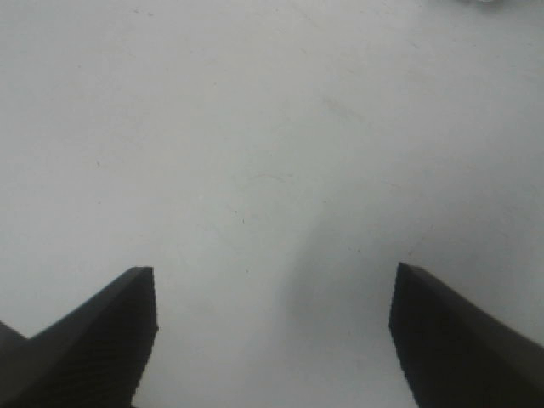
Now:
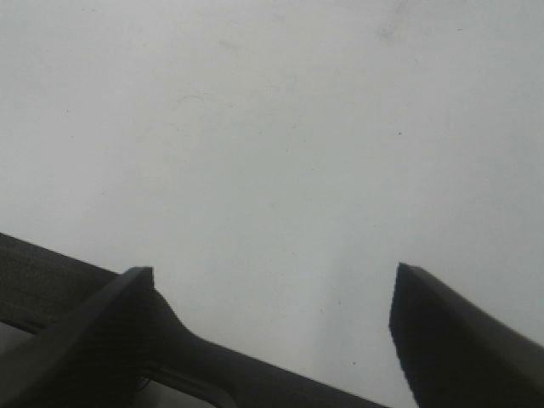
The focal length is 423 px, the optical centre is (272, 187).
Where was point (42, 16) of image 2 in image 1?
[80, 15]
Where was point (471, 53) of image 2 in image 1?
out of view
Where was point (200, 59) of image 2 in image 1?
[290, 125]
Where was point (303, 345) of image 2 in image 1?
out of view
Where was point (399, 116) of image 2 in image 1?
out of view
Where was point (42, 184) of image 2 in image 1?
[52, 266]
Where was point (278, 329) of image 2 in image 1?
out of view
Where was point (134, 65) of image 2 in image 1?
[198, 115]
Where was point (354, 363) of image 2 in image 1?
out of view
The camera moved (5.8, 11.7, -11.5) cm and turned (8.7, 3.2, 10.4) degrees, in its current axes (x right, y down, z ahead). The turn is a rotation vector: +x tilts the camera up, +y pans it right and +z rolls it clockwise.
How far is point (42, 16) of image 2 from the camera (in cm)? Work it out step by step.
Match in image 1: (80, 15)
Lens distortion: small
With the camera's turn undone = (80, 15) rotated by (-8.7, -3.2, -10.4) degrees = (38, 120)
Parallax in y = 120 - 16 = 104 px
Pixels from centre = 120 - 187 = -67 px
Depth = (focal length · move down - pixels from centre · move ahead) / parallax = (423 · 11.7 - (-67) · (-11.5)) / 104 = (4949.1 - 770.5) / 104 = 4178.6 / 104 = 40.2 cm
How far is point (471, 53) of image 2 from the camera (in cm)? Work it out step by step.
Match in image 1: out of view, so can't triangulate
Depth ≈ 37.7 cm
